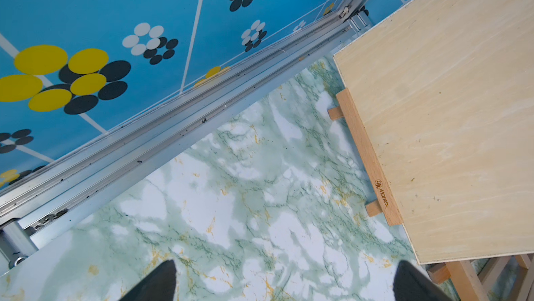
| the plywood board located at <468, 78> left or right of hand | Right |
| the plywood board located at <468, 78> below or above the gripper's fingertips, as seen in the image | Above |
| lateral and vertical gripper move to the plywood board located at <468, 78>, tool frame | Right by 21.3 cm / up by 3.5 cm |
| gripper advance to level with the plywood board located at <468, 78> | 19.9 cm |
